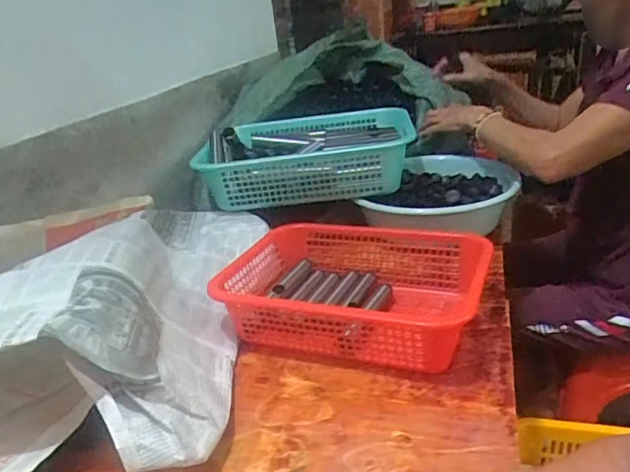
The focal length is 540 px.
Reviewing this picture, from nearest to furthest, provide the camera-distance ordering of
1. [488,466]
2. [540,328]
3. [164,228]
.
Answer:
[488,466]
[164,228]
[540,328]

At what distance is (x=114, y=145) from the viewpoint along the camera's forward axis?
2.693 feet

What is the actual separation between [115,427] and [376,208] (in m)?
0.522

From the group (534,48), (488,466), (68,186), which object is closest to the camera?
(488,466)

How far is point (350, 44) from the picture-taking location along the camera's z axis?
1.099 metres

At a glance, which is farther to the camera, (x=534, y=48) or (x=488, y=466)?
(x=534, y=48)

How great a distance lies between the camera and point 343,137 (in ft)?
3.234

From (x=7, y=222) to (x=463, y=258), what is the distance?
594mm

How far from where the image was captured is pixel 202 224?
0.903 meters

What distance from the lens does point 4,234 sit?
25.10 inches

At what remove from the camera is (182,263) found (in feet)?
2.704

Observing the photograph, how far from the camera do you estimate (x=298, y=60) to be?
3.385ft

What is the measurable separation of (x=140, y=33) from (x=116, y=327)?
69.3 cm

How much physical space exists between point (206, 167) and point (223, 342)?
29.5cm

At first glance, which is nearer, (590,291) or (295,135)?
(590,291)

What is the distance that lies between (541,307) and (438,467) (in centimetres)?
52.0

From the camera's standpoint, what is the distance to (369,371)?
25.76 inches

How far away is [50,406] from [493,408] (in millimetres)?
463

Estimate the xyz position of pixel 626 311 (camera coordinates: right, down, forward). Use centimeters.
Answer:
(50.8, 12.3, 89.3)

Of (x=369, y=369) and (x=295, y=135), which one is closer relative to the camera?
(x=369, y=369)

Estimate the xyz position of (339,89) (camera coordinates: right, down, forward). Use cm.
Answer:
(5.0, -30.5, 112.7)

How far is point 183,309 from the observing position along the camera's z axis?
713 millimetres

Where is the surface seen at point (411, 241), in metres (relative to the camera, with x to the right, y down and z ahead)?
(0.141, 0.009, 0.793)
